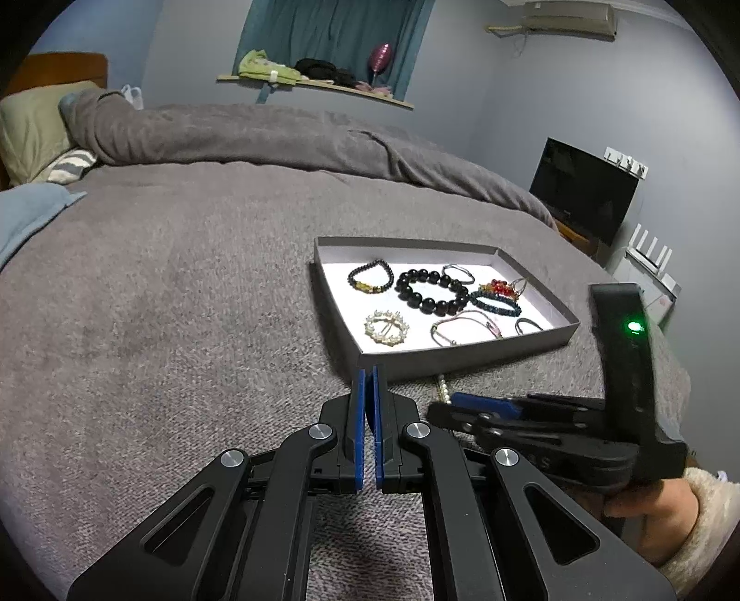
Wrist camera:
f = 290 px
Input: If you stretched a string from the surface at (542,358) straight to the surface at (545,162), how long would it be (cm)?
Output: 182.8
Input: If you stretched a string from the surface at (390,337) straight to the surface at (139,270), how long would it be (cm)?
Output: 28.6
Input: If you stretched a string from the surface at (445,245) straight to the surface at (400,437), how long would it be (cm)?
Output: 34.9
